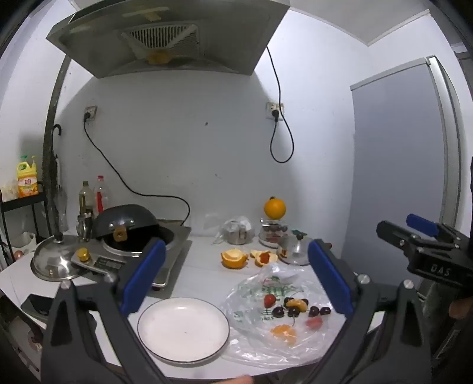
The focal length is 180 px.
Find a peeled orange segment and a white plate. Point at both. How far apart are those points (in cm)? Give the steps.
Peeled orange segment: pixel (233, 259), depth ≈ 56.4 cm
White plate: pixel (181, 330), depth ≈ 27.9 cm
Offset in the image plane ≈ 12.4 cm
Depth offset = 56.4 - 27.9 = 28.5 cm
Distance = √(offset in the image plane² + depth offset²) = √(12.4² + 28.5²) = 31.1 cm
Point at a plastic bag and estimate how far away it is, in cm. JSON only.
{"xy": [252, 346], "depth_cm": 25.6}
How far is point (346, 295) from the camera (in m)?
0.06
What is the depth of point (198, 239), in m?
0.82
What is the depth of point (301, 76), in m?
0.83
